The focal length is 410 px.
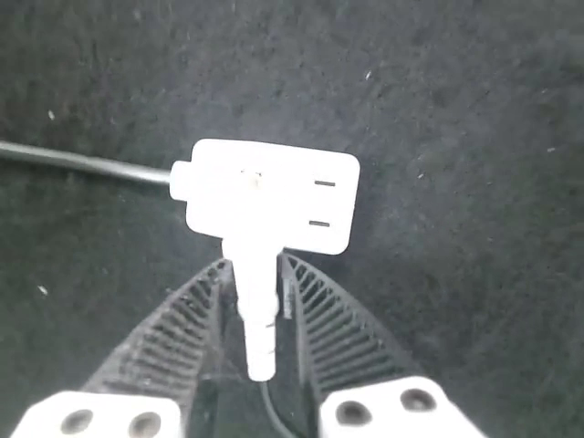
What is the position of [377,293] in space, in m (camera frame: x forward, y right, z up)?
(0.140, 0.030, -0.027)

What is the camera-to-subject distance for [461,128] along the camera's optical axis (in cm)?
13.6

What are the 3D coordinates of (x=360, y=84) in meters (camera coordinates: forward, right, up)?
(0.135, 0.024, 0.042)

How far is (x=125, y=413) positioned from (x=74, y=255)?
0.09 meters

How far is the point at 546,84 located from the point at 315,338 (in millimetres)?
112

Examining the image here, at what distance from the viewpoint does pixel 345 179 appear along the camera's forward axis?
0.12 m

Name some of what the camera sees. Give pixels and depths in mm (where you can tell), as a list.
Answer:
- white socket (265, 197)
- white plug (257, 319): 119 mm
- black cord (270, 406)

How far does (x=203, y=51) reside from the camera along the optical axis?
135 millimetres

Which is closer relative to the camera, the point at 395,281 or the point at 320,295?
the point at 320,295

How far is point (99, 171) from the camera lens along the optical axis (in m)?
0.14

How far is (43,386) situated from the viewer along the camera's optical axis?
14.5 cm

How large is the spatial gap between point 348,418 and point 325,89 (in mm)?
98

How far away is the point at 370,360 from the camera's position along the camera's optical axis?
0.09m

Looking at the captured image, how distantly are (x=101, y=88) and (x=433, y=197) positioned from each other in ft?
0.38

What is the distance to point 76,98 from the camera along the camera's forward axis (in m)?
0.14

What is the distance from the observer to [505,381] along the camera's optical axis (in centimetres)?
14.0

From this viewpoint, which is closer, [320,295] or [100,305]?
[320,295]

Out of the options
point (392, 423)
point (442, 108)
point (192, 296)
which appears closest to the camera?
point (392, 423)
